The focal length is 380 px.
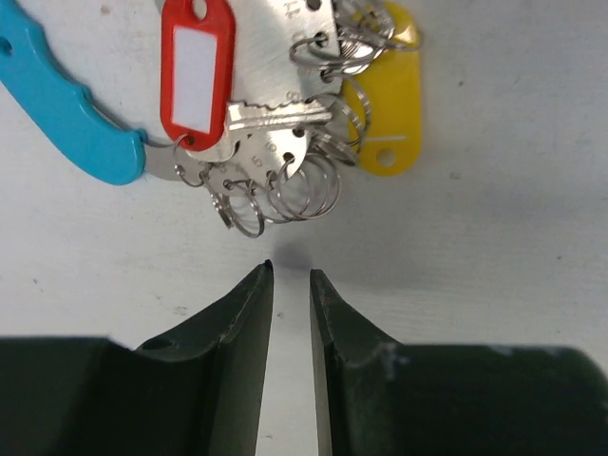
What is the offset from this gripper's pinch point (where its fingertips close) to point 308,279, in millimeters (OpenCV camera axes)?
(8, 3, 11)

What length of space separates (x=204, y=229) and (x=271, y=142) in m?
0.053

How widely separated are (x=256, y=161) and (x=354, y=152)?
35 millimetres

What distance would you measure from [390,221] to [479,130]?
4.2cm

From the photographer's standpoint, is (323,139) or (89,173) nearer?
(323,139)

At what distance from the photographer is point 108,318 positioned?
0.675 feet

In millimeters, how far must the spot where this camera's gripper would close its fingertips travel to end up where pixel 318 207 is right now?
30

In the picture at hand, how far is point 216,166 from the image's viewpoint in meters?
0.138

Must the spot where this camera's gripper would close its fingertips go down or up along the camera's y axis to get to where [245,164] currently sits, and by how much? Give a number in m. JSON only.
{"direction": "up", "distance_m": 0.041}

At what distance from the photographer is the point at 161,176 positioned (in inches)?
5.76

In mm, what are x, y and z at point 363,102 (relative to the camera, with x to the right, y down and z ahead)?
(18, -39, 112)

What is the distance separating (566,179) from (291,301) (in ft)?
0.372

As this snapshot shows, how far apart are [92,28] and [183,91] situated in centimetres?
3.9

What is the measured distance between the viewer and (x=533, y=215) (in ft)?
0.408

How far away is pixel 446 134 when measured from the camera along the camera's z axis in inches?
4.61

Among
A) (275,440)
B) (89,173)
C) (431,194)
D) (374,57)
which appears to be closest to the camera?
(374,57)

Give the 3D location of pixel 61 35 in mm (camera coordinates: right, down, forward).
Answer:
(-83, -68, 127)

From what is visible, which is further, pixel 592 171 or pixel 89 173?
pixel 89 173

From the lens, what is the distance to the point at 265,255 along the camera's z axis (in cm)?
15.8

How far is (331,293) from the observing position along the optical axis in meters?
0.113

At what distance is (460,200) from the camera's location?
0.418 feet

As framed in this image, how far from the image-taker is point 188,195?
0.150m

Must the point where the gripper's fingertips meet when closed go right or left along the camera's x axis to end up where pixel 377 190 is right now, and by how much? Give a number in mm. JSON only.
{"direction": "right", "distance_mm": 32}

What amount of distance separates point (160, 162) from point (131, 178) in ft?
0.044

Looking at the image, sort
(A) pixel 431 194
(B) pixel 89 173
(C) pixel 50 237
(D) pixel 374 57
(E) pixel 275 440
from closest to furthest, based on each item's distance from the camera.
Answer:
(D) pixel 374 57 → (A) pixel 431 194 → (B) pixel 89 173 → (C) pixel 50 237 → (E) pixel 275 440

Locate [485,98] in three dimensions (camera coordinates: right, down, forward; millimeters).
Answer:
(54, -40, 109)

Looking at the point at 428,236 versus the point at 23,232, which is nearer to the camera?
the point at 428,236
